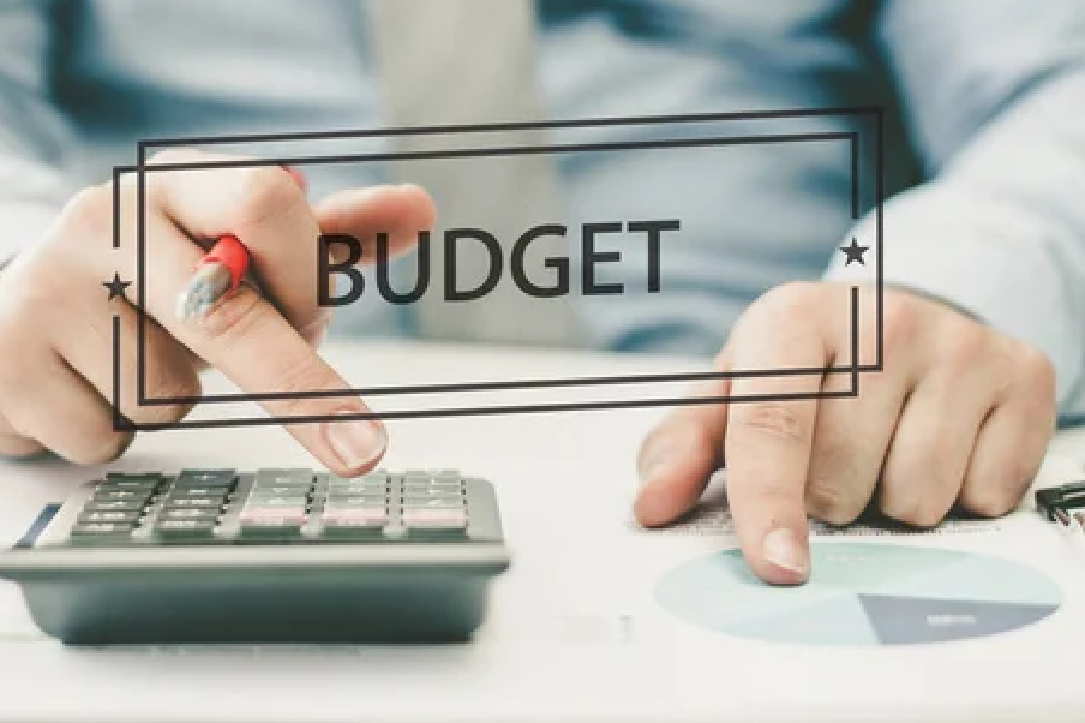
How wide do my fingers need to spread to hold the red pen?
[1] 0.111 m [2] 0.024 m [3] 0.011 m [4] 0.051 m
[3] 0.011 m
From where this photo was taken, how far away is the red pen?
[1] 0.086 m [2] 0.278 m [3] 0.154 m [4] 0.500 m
[4] 0.500 m
